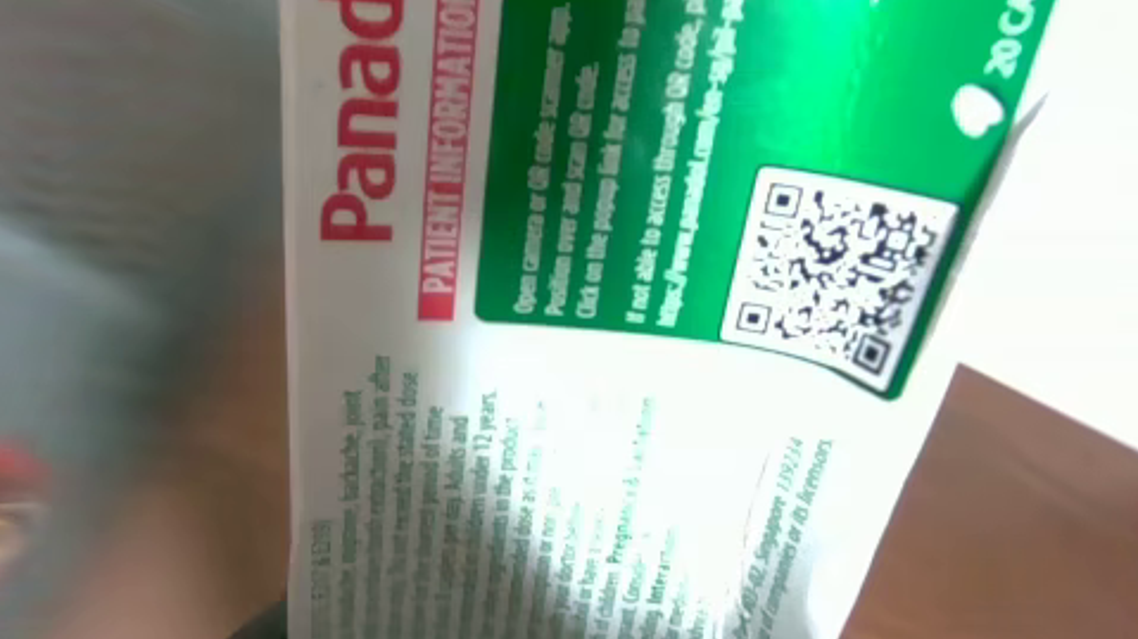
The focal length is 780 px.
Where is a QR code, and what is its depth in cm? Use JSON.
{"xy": [844, 245], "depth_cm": 5.5}
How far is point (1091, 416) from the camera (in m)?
0.903
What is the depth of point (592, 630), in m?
0.066
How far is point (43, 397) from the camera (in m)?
0.416
